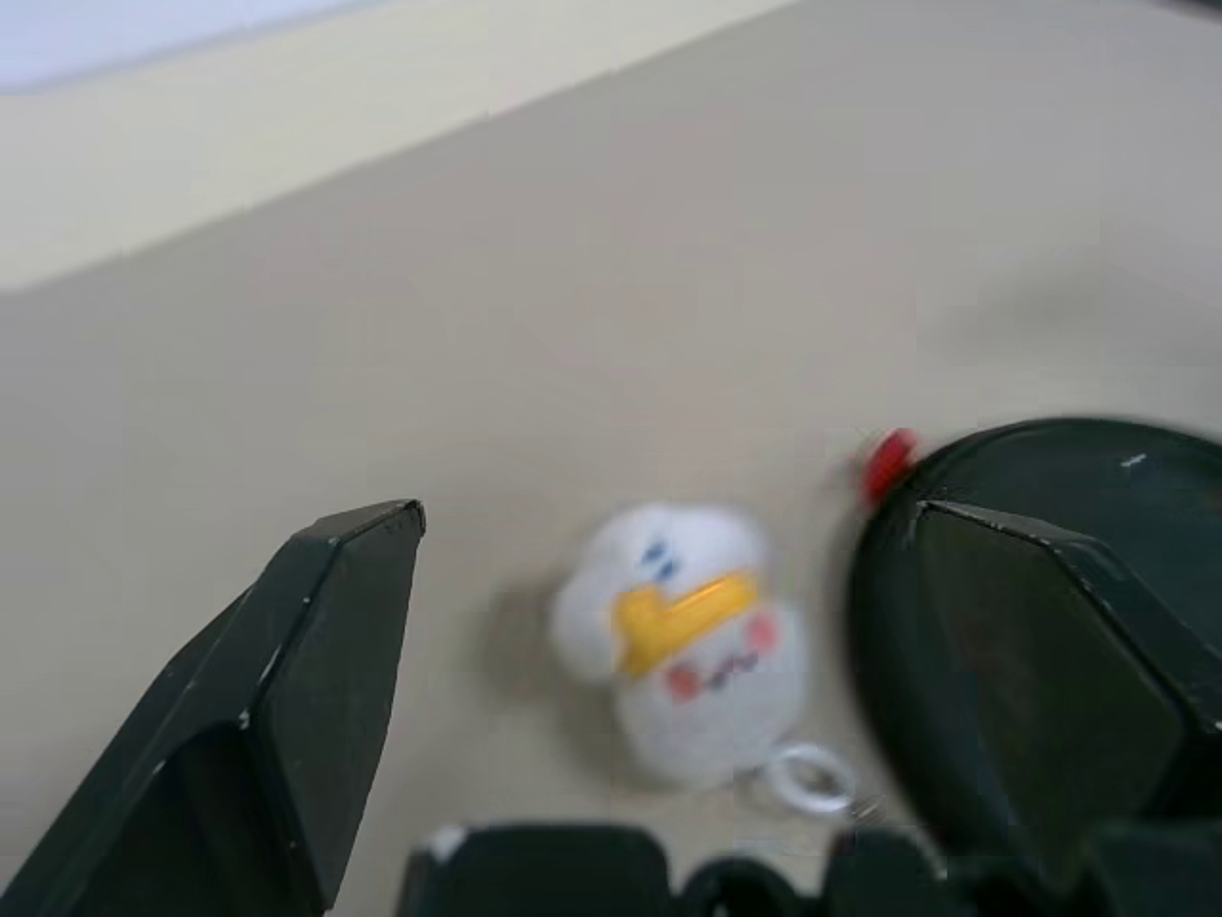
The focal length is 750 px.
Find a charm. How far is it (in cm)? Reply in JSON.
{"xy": [686, 642], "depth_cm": 18.6}
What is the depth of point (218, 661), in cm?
6.4
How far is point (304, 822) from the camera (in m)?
0.065
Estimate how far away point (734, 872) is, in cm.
6.5
